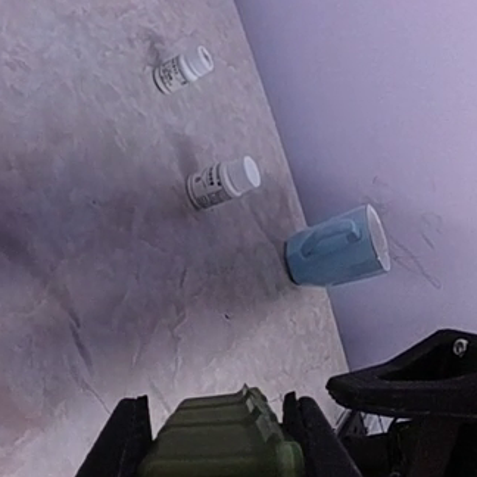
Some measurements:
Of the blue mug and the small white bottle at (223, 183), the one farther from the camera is the blue mug.
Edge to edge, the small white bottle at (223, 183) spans 3.3 centimeters.
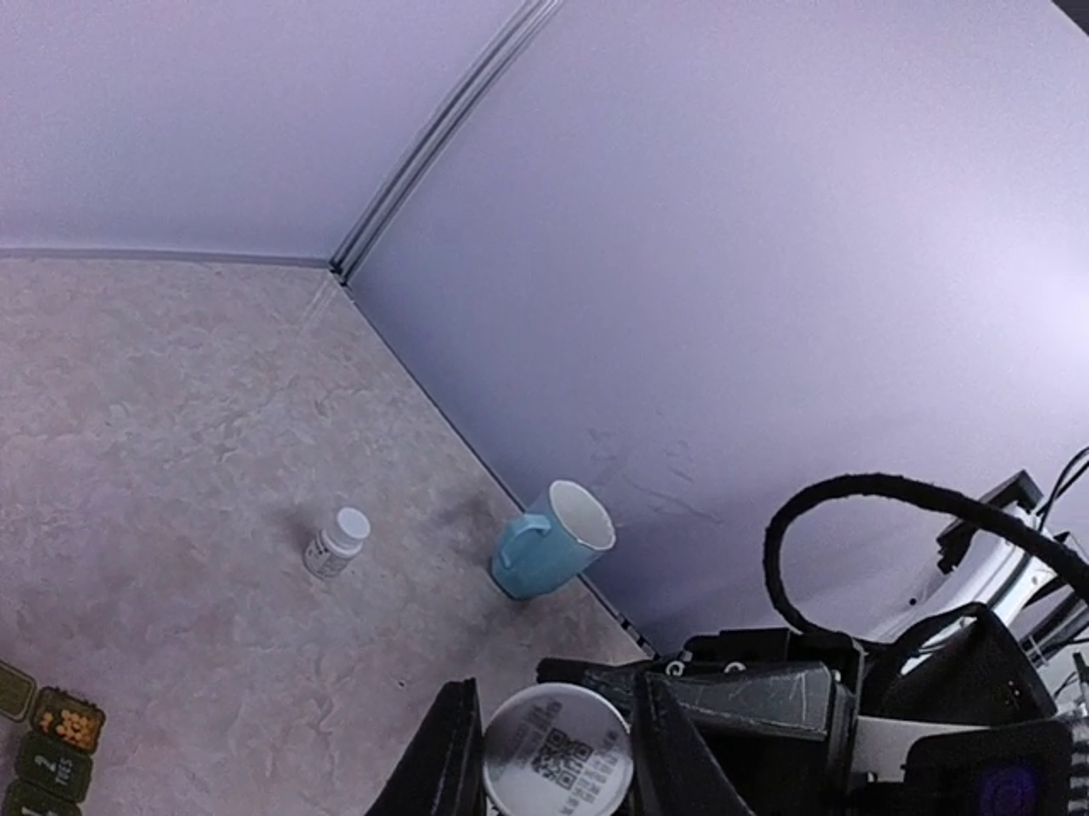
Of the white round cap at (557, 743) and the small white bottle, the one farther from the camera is the small white bottle.
